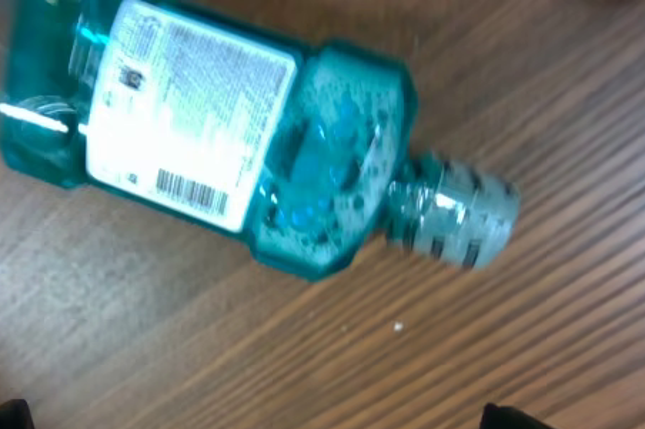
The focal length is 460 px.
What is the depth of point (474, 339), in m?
0.187
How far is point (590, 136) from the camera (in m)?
0.159
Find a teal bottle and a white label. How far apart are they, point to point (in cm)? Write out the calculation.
Teal bottle: at (239, 127), depth ≈ 13.9 cm
White label: at (194, 83), depth ≈ 13.7 cm
Offset in the image plane ≈ 1.8 cm
Depth offset = 13.9 - 13.7 = 0.2 cm
Total distance = √(offset in the image plane² + depth offset²) = √(1.8² + 0.2²) = 1.8 cm
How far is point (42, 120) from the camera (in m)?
0.147
